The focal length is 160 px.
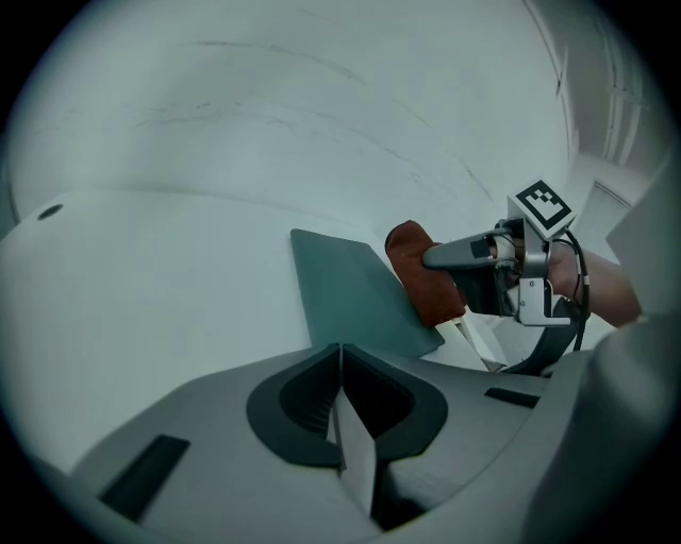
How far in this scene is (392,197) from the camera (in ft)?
1.324

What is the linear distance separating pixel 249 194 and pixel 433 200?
1.689ft

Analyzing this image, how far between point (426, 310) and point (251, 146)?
0.404 meters

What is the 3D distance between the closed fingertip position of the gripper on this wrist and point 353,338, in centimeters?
3.2

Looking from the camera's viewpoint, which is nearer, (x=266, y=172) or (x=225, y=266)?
(x=225, y=266)

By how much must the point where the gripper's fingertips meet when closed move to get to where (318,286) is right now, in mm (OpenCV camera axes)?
(-32, -36, 63)

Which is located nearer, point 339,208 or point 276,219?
point 276,219

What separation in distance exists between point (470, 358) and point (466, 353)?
0.036 feet

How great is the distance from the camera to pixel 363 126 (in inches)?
10.73

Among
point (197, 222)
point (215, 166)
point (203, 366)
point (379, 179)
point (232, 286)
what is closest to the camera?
point (203, 366)

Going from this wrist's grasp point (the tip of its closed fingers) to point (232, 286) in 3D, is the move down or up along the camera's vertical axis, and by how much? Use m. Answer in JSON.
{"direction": "up", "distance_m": 0.038}

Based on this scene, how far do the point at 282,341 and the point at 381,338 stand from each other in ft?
0.300

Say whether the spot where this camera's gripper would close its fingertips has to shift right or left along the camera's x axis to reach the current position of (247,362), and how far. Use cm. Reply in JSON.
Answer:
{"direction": "left", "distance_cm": 7.6}

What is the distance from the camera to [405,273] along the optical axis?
205 millimetres

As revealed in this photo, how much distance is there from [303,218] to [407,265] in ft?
0.789

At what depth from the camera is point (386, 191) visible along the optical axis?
38.9 centimetres

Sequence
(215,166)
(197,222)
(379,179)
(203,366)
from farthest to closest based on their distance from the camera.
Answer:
1. (379,179)
2. (215,166)
3. (197,222)
4. (203,366)

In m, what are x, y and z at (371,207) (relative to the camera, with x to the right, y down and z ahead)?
(0.083, -0.168, 0.408)

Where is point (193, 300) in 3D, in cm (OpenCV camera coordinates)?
(-13.1, 2.6, 11.1)

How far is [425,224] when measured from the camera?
502mm

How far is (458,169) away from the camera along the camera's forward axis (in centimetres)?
39.2

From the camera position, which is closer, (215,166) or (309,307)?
(309,307)

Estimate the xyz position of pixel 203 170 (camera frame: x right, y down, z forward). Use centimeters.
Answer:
(-27.4, -20.1, 23.1)

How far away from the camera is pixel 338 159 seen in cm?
30.8

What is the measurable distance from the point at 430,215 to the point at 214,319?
59.5cm

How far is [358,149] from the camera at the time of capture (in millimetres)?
303

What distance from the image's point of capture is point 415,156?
34.2 centimetres
